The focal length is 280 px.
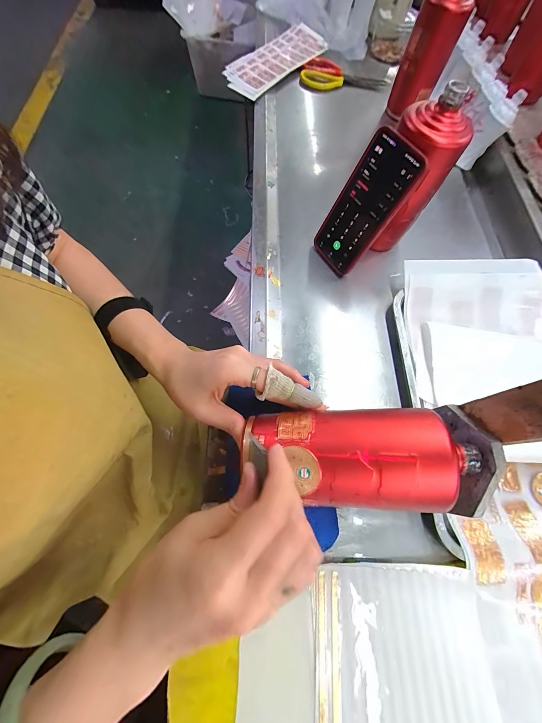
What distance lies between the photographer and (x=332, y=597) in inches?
11.22

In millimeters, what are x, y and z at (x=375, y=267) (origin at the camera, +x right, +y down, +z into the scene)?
(168, -152, 452)

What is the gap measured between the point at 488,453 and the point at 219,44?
7.384ft

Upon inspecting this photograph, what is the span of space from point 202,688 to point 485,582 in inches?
11.52

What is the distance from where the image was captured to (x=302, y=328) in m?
0.41

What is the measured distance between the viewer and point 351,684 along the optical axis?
0.26 m

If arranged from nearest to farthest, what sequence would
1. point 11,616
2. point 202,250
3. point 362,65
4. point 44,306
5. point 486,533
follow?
point 44,306, point 11,616, point 486,533, point 362,65, point 202,250

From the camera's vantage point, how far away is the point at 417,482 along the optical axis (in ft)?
0.72

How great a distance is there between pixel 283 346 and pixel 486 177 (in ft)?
1.96

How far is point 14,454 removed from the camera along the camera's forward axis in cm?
14.9

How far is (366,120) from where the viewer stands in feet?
2.22

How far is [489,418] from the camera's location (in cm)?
24.0

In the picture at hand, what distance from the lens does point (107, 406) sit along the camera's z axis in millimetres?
209

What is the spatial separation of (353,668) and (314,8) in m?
1.28

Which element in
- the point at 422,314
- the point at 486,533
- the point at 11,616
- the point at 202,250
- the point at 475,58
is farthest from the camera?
the point at 202,250

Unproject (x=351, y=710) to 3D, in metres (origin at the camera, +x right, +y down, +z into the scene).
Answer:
(0.074, 0.320, 0.258)

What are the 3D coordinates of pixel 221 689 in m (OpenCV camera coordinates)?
(-0.044, 0.290, 0.249)

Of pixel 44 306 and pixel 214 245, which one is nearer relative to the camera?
pixel 44 306

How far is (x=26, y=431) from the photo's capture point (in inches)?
6.10

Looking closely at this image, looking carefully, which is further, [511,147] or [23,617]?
[511,147]

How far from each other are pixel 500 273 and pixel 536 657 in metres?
0.45
